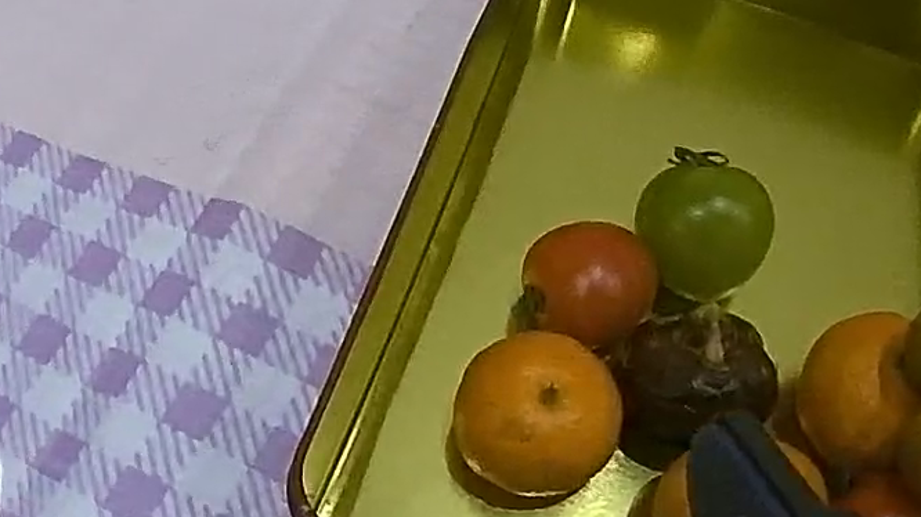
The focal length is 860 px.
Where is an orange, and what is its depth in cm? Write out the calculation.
Position in the image: (535, 400)
Opposite edges: (520, 494), (555, 333)
Span in the image = sqrt((555 - 520)**2 + (494 - 333)**2) = 165 px
True span ~ 3.7 cm
Depth = focal length * true span / span in the image = 860 * 3.7 / 165 = 19.3 cm
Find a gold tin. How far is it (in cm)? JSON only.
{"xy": [658, 13], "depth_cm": 28.7}
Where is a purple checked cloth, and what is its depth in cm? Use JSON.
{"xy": [143, 337], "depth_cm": 22.0}
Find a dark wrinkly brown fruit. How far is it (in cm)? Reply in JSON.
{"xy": [689, 369], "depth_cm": 17.7}
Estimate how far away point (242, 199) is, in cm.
24.6
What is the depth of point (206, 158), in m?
0.257
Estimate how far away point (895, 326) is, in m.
0.175
